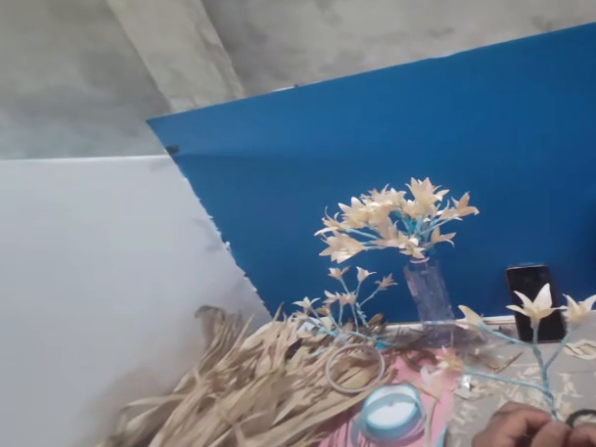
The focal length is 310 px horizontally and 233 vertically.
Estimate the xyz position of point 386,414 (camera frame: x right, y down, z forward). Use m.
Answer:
(0.105, 0.327, 0.385)

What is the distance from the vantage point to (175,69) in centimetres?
253.8

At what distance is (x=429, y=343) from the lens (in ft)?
1.672

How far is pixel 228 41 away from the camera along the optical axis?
2.505 metres

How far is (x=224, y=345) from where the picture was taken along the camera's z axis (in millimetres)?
596

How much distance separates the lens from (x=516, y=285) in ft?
2.040

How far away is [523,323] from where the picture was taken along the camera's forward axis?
0.408m

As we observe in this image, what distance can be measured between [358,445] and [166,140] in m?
0.656

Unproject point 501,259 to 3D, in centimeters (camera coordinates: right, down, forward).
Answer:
(32.6, 8.3, 44.3)

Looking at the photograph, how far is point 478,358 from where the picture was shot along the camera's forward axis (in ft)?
1.383

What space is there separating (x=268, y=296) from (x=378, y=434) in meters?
0.414

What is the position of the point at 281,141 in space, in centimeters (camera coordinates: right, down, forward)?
(-1.9, -17.1, 55.0)

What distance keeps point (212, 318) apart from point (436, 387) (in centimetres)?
39.2

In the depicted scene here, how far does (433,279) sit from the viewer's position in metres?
0.471

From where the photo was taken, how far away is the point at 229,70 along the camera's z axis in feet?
7.935
